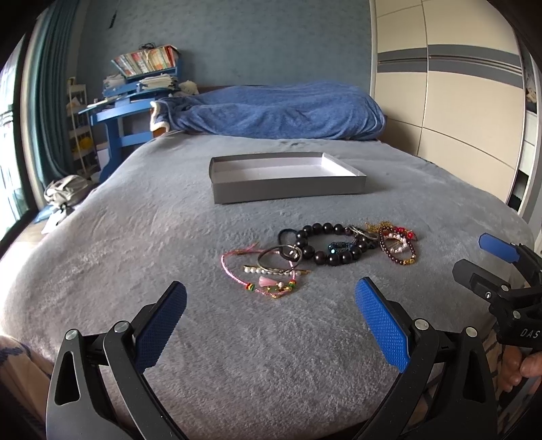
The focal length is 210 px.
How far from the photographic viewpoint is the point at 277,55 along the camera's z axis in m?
1.454

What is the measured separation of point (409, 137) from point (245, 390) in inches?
77.40

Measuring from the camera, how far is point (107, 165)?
1.386 metres

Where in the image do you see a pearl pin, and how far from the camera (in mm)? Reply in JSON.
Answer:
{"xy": [258, 270], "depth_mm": 204}

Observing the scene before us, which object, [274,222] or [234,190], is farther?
[234,190]

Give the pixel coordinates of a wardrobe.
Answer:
[457,102]

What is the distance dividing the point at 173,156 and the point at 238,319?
62.0 centimetres

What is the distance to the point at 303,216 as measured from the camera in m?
0.301

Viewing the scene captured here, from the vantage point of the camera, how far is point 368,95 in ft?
3.520

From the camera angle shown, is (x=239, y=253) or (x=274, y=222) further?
(x=274, y=222)

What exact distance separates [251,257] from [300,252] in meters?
0.053

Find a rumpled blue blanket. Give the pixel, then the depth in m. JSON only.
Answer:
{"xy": [271, 113], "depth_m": 1.042}

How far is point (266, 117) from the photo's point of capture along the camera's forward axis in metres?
1.042

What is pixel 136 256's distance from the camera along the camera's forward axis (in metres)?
0.209

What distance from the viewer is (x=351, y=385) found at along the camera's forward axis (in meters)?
0.102

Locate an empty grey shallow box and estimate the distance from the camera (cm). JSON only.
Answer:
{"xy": [288, 186], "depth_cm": 33.9}

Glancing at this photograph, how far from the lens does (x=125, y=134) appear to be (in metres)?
1.558

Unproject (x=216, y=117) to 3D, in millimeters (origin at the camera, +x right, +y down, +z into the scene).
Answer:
(-301, -587, 1024)

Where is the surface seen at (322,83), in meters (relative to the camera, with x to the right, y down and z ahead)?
(0.369, -1.009, 1.221)

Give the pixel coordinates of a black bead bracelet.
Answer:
(325, 247)

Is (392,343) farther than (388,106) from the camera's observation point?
No

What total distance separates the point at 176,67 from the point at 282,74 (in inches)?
37.40
